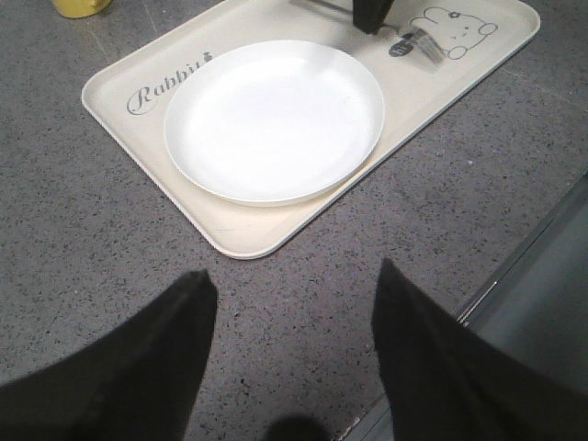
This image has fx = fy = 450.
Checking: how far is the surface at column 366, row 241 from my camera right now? The surface at column 366, row 241 has a depth from the camera of 32 centimeters.
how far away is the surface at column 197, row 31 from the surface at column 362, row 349 The straight-line distance between the surface at column 362, row 349 and the surface at column 197, row 31 is 37 centimeters.
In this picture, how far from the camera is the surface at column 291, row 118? The camera is separated from the surface at column 291, row 118 by 39 centimeters.
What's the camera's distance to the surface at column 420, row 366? From the lens, the surface at column 420, row 366 is about 9 centimeters away.
